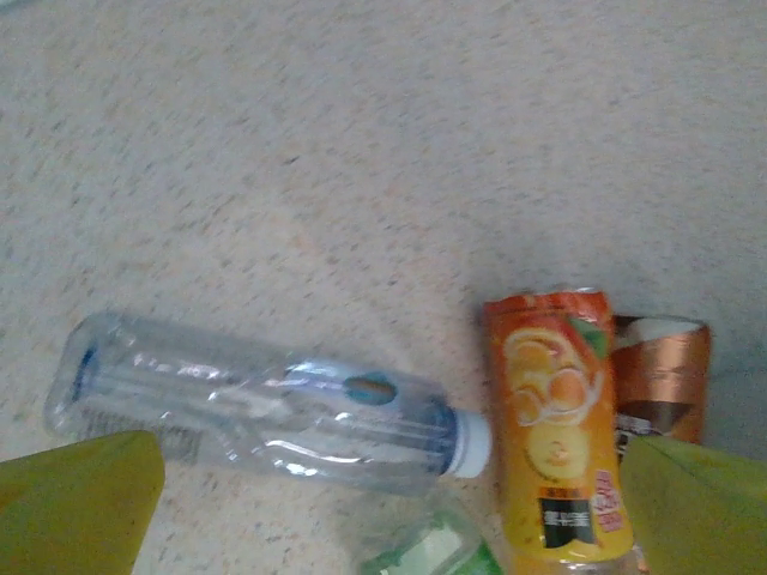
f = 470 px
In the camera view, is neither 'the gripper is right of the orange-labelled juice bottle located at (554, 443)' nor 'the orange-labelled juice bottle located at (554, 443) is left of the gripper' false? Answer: no
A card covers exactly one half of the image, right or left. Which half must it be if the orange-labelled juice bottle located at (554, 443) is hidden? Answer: right
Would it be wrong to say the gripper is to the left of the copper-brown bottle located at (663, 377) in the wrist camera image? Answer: no
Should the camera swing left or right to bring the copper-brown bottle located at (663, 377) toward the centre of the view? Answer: right
